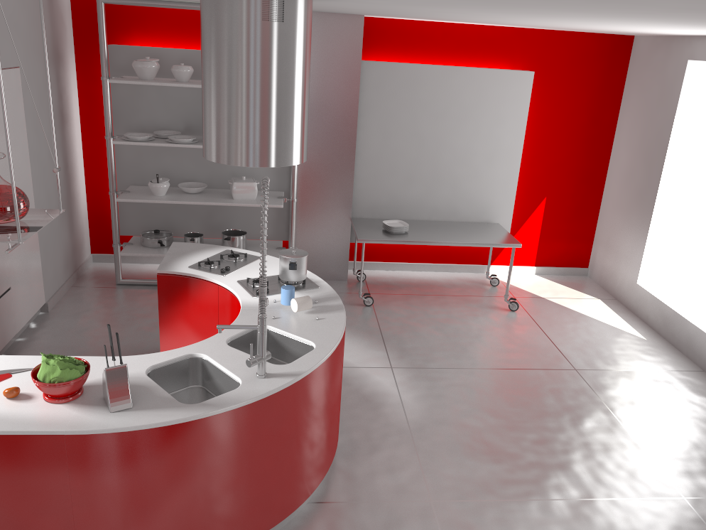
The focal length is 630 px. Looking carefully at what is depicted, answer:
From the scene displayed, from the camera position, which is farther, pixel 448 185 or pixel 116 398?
pixel 448 185

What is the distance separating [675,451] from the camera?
4096mm

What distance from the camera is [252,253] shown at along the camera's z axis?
15.0 feet

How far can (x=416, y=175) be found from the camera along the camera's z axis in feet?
20.8

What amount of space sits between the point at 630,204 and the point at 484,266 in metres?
1.63

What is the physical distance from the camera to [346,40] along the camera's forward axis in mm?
5789

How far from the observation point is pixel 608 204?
6804 millimetres

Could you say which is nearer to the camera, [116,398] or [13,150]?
[116,398]

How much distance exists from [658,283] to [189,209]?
4.70m

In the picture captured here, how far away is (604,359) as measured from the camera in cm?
527

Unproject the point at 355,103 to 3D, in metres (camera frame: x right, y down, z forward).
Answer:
(0.02, -1.54, 5.99)

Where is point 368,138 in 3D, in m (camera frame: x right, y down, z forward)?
(0.16, -1.25, 6.18)

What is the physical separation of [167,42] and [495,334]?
13.5 ft

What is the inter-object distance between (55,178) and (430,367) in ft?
12.0

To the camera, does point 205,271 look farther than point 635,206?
No

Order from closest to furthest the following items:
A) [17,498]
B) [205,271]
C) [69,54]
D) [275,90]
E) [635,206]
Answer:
[17,498] → [275,90] → [205,271] → [69,54] → [635,206]

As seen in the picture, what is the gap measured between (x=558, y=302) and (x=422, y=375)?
228 centimetres

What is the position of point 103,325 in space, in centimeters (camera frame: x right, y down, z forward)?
(-210, 50, 529)

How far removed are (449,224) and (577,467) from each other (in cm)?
305

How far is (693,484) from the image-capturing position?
3.79 metres

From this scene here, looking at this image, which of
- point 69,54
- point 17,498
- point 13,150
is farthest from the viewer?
point 69,54

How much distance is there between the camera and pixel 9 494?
2.54m

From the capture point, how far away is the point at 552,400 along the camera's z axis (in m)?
4.60
